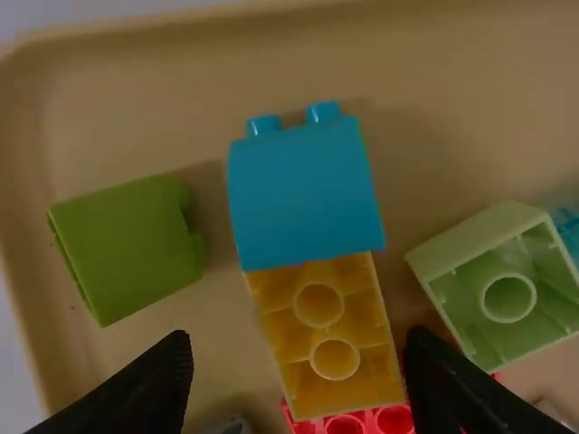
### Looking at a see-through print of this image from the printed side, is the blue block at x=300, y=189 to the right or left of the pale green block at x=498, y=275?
left

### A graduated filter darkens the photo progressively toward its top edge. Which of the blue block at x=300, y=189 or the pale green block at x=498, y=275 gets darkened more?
the blue block

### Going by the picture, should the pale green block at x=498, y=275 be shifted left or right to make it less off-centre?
left

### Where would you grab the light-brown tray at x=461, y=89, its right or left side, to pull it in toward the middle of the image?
left

